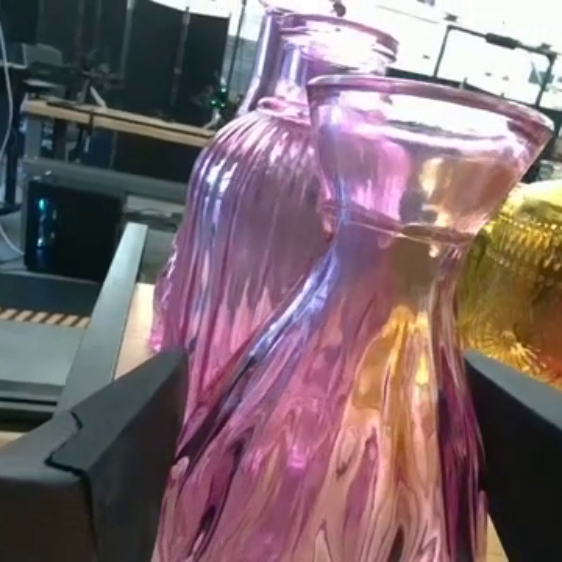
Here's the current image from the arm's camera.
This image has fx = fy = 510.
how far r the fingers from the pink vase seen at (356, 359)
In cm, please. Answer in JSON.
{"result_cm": 2.4}
